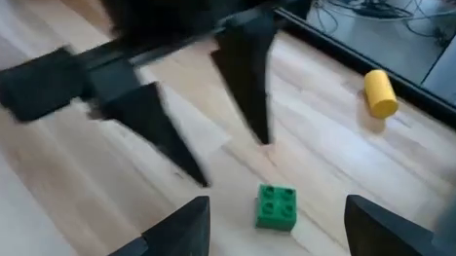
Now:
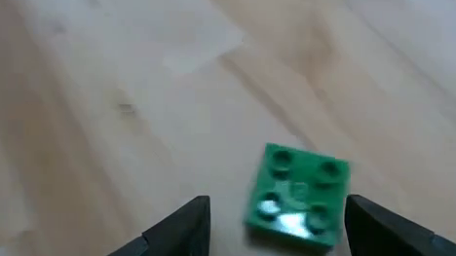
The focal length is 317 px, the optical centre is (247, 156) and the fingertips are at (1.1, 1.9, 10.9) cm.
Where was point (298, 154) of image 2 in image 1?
[275, 187]
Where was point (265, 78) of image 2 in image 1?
[246, 156]
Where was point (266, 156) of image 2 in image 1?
[261, 189]
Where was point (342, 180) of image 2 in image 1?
[293, 195]
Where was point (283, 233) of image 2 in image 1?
[276, 219]
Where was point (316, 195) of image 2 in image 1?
[285, 202]
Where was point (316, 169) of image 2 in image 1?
[283, 192]
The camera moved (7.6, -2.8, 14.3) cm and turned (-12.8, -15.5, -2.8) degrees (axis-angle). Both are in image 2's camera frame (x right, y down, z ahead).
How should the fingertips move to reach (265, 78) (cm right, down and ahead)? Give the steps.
Match in image 1: (246, 156)
Lens distortion: small
Corrected for the turn = (246, 156) rotated by (12.8, 15.5, 2.8) degrees = (337, 84)
Shift in x = 337 − 265 = 72 px
Pixels from centre = 337 − 247 = 90 px
Depth = (focal length × move right − pixels from centre × move ahead) ÷ shift = (317 × 7.6 − 90 × 14.3) ÷ 72 = (2409.2 − 1287) ÷ 72 = 1122.2 ÷ 72 = 15.6 cm
Right of the camera = (x − centre x) × depth ÷ focal length = (265 − 247) × 15.6 ÷ 317 = 0.9 cm
Down from the camera = (y − centre y) × depth ÷ focal length = (78 − 156) × 15.6 ÷ 317 = -3.8 cm
From the fingertips = (right, down, depth) − fingertips = (0.9, -3.8, 15.6) − (1.1, 1.9, 10.9) = (-0.2, -5.7, 4.7) cm
Between the fingers? no
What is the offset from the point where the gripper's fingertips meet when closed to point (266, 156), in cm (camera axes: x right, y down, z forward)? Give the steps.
Match in image 1: (261, 189)
Lens distortion: small
Corrected for the turn = (261, 189) rotated by (12.8, 15.5, 2.8) degrees = (351, 120)
Shift in x = 351 − 266 = 85 px
Pixels from centre = 351 − 247 = 104 px
Depth = (focal length × move right − pixels from centre × move ahead) ÷ shift = (317 × 7.6 − 104 × 14.3) ÷ 85 = (2409.2 − 1487.2) ÷ 85 = 922 ÷ 85 = 10.8 cm
Right of the camera = (x − centre x) × depth ÷ focal length = (266 − 247) × 10.8 ÷ 317 = 0.6 cm
Down from the camera = (y − centre y) × depth ÷ focal length = (156 − 156) × 10.8 ÷ 317 = 0.0 cm
From the fingertips = (right, down, depth) − fingertips = (0.6, 0.0, 10.8) − (1.1, 1.9, 10.9) = (-0.5, -1.9, -0.1) cm
Between the fingers? maybe
